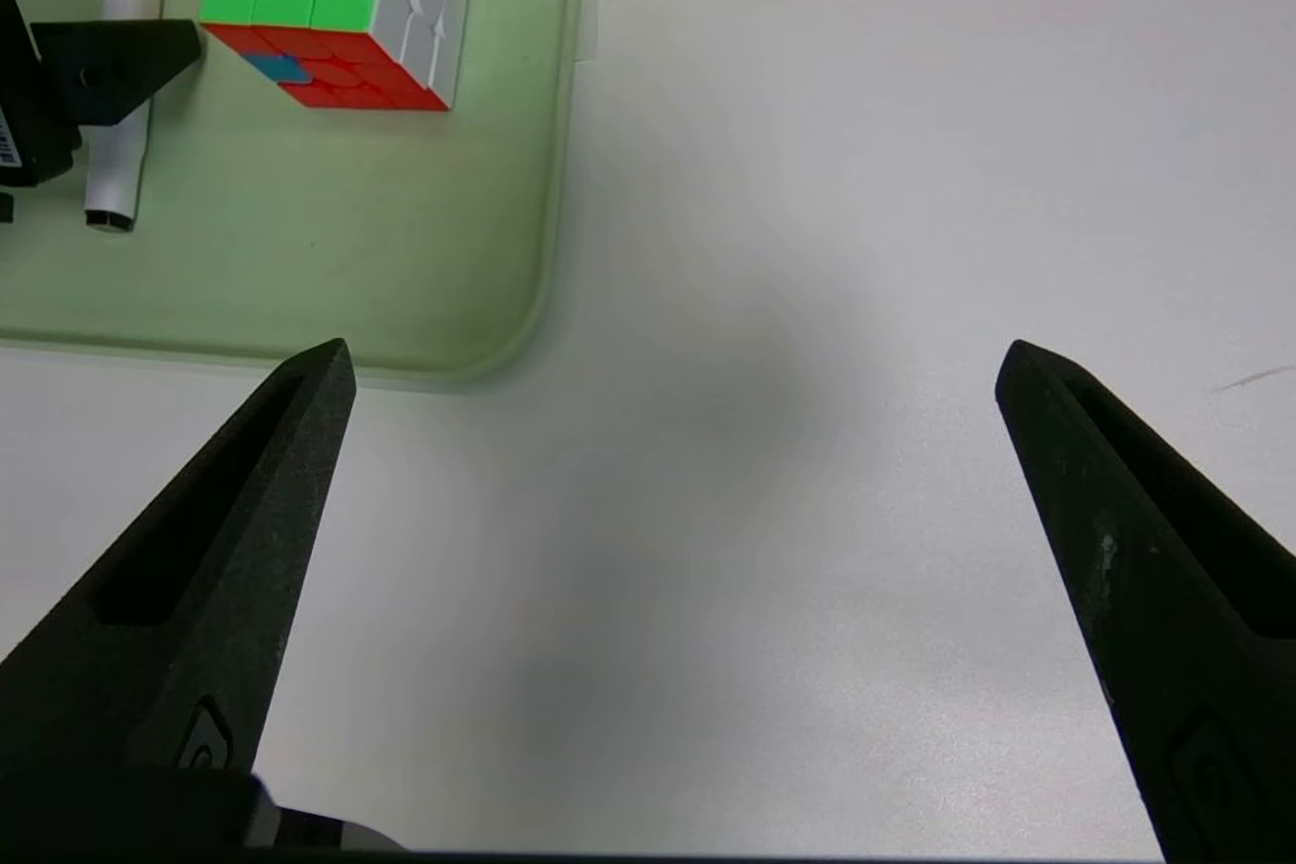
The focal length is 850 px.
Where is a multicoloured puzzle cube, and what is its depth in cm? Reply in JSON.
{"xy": [334, 4], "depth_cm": 22.9}
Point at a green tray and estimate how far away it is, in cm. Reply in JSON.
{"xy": [346, 222], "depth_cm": 28.5}
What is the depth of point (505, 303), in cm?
27.1
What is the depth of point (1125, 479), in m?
0.083
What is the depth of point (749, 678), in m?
0.247
